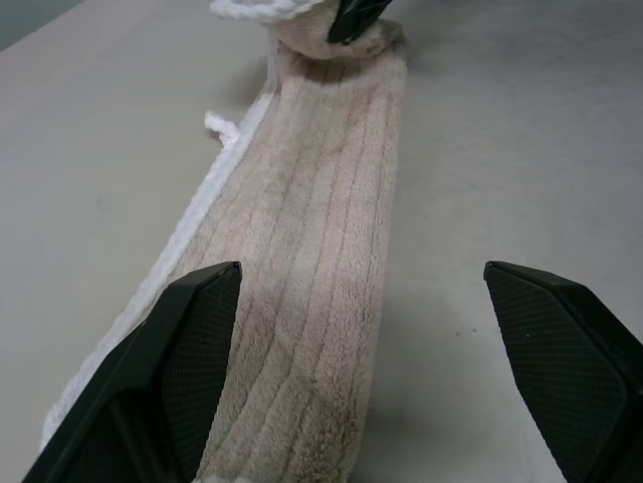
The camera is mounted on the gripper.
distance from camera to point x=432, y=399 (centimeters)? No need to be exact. approximately 13 centimeters
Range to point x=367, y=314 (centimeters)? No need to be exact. approximately 16 centimeters
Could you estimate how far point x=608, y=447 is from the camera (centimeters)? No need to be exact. approximately 6 centimeters
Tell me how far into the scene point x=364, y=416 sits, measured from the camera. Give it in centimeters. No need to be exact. approximately 13 centimeters
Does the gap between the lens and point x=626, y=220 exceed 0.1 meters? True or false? true
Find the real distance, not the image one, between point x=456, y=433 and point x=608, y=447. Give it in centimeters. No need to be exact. approximately 7 centimeters
